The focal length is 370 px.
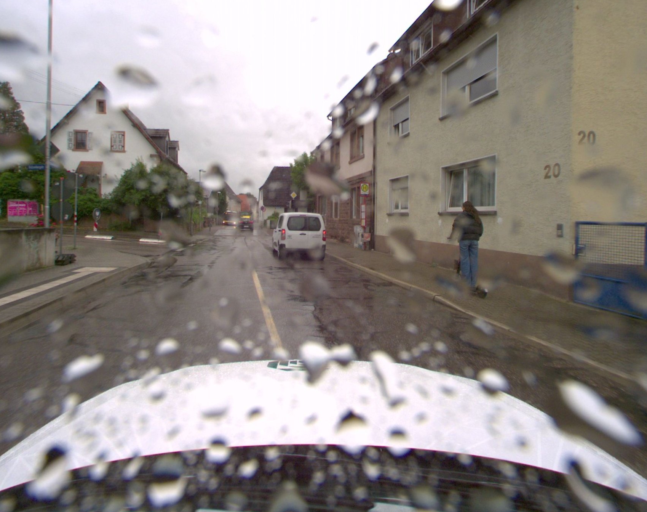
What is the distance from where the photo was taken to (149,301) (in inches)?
266

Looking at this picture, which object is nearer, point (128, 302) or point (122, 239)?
point (128, 302)

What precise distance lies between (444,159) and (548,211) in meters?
4.07

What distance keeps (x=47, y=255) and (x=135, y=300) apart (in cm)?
489

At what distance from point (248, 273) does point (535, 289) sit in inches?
267

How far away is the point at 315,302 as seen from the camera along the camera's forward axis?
45.0 ft

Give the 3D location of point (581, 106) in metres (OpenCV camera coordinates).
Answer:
(4.83, -2.80, 7.18)

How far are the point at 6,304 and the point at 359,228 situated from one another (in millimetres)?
14124

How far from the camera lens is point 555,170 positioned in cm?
753

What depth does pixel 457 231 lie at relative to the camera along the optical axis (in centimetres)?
769

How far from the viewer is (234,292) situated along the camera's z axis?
7.55 m

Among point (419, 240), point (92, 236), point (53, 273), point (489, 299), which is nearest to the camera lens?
point (489, 299)

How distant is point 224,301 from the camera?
6.81 m

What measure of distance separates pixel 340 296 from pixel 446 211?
5660mm

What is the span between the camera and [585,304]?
24.0 feet

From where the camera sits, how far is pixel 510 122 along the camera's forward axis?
8.61m

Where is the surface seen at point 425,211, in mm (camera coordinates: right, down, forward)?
(3311, -1493, 12493)

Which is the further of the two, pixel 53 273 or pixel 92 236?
pixel 92 236

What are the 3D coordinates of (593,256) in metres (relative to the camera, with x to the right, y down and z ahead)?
(5.04, -0.05, 7.49)

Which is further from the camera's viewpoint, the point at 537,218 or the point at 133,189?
the point at 133,189

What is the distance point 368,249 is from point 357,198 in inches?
138

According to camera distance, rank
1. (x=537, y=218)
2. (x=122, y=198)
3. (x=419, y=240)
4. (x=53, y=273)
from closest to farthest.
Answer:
1. (x=537, y=218)
2. (x=53, y=273)
3. (x=419, y=240)
4. (x=122, y=198)

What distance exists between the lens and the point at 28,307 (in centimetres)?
560
